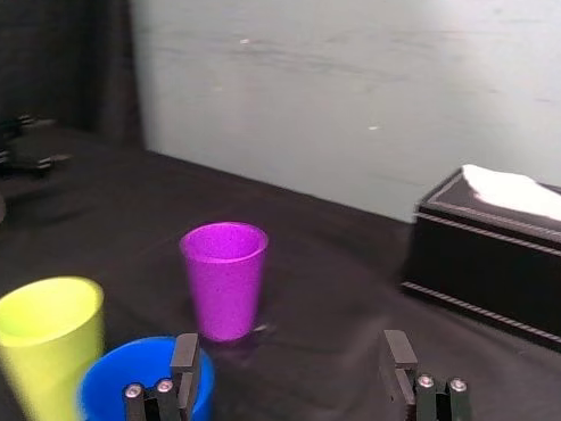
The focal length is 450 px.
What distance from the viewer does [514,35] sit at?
66.1 cm

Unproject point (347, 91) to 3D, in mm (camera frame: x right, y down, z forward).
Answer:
(125, -223, 846)

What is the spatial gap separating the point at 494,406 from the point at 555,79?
0.524 metres

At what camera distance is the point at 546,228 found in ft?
1.175

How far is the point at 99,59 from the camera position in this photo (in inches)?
39.61

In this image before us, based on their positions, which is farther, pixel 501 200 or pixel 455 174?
pixel 455 174

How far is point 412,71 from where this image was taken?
30.01 inches

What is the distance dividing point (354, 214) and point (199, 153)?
2.119 feet

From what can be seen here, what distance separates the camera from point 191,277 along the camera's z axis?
1.143ft

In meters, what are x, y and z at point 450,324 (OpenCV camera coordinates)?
(0.146, 0.099, 0.391)

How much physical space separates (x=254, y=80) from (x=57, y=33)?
1.372 feet

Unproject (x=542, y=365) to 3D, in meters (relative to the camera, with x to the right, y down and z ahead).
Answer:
(0.201, 0.120, 0.350)

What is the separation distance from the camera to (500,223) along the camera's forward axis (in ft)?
1.190

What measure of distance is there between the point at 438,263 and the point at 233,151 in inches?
28.94

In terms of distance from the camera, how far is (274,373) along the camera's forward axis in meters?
0.335

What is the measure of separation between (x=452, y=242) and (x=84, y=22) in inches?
35.74

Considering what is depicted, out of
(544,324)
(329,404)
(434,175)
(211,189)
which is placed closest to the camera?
(329,404)

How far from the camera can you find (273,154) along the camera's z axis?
39.28 inches

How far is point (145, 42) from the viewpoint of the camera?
3.720 ft

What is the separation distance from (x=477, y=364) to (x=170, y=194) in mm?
447

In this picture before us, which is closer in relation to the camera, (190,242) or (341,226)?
(190,242)

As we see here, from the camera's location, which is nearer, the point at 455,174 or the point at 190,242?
the point at 190,242

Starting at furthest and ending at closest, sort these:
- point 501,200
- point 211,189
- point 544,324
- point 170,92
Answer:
point 170,92, point 211,189, point 501,200, point 544,324
